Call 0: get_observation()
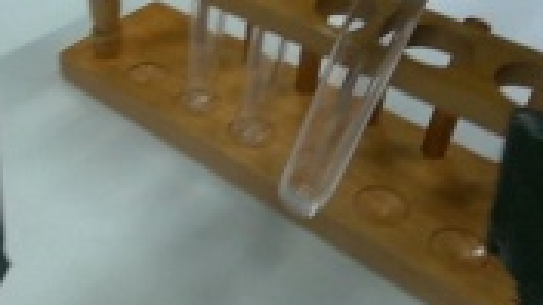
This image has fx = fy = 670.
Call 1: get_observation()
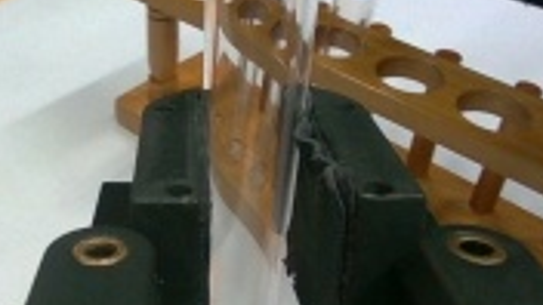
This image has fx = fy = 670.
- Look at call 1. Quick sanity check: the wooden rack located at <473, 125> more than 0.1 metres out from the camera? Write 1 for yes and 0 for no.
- 1
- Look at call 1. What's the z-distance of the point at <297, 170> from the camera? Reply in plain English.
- 0.088 metres.
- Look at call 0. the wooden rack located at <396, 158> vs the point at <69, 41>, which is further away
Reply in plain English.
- The point at <69, 41>.
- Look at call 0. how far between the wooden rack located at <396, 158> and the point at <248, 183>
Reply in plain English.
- Straight line: 0.059 metres.
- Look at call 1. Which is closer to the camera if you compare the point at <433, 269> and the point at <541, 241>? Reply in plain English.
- The point at <433, 269> is the nearer one.
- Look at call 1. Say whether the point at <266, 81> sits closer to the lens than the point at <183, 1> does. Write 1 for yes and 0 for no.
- 1
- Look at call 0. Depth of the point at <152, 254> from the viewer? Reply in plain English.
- I'd estimate 0.245 metres.
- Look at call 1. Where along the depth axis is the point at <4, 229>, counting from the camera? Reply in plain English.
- That's 0.273 metres.
